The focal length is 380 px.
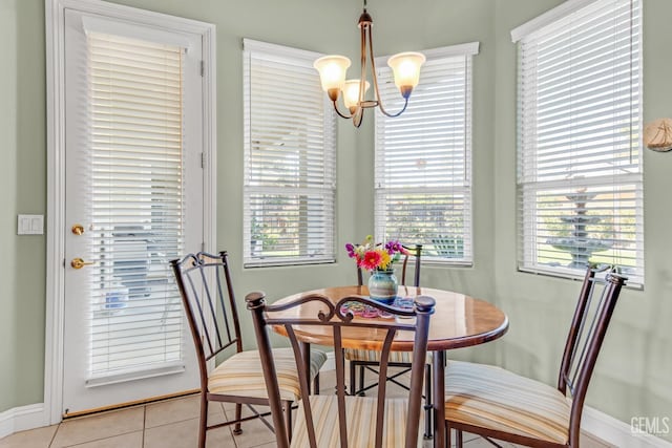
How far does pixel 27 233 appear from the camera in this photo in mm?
2215

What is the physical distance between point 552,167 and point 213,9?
2.56 m

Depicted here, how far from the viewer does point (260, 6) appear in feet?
9.37

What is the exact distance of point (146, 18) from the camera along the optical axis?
8.13 feet

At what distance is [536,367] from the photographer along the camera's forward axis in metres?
2.52

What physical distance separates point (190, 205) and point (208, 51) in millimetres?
1078

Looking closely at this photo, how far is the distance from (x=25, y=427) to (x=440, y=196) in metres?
3.08

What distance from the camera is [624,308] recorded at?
2023 mm

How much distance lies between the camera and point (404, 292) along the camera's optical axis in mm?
2225

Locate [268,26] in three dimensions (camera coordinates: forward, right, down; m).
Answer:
(2.88, -0.51, -1.49)

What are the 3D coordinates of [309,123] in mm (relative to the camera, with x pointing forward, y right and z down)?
(3072, -216, -812)

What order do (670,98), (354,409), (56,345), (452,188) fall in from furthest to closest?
(452,188) → (56,345) → (670,98) → (354,409)

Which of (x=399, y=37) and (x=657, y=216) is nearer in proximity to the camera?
(x=657, y=216)

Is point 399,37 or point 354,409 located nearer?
point 354,409

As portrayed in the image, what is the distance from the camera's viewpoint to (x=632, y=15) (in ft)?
6.60

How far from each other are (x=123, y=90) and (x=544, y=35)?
9.08 ft

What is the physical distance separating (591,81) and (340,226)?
193 cm

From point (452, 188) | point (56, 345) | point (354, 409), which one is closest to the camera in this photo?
point (354, 409)

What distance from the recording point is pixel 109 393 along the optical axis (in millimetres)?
2422

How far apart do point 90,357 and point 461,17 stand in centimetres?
350

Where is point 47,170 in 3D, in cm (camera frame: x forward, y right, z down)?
(225, -170, -32)

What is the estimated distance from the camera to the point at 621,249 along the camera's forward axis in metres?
2.09

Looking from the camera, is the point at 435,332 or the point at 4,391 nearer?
the point at 435,332
